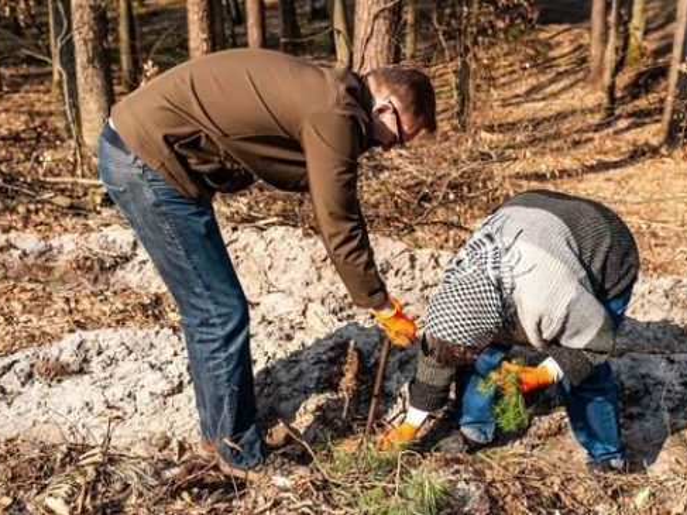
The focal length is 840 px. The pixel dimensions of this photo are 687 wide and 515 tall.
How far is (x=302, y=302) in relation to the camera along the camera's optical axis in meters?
4.31

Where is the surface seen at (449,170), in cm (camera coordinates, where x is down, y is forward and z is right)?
(-61, 589, 74)

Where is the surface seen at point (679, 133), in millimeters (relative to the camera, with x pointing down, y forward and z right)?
(-1300, 8641, 3510)

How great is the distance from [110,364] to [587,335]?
2.10m

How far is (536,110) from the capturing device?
11.3 meters

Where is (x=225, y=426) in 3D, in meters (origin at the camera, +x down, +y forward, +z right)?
(0.59, 2.97, -0.41)

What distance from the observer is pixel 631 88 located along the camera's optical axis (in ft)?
37.6

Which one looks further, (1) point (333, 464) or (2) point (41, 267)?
(2) point (41, 267)

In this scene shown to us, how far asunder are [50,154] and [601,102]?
715cm

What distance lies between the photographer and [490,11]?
7.87 metres

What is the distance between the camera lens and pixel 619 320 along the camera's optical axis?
3.03 metres

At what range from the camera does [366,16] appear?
260 inches

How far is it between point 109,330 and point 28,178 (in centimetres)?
280

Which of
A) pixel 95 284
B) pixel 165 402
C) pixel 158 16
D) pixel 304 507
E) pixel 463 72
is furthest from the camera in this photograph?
pixel 158 16

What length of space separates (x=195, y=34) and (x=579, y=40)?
909 cm

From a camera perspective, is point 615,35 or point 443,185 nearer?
point 443,185

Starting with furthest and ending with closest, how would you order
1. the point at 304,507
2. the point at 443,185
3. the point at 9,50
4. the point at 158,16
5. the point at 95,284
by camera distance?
the point at 158,16
the point at 9,50
the point at 443,185
the point at 95,284
the point at 304,507

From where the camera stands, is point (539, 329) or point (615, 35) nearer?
point (539, 329)

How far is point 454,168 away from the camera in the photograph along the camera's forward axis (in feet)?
19.1

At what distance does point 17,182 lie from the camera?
6033mm

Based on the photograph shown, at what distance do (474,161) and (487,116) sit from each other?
2.47 metres

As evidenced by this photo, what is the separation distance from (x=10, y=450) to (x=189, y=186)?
1.31m

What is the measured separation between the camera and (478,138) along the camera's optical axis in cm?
687
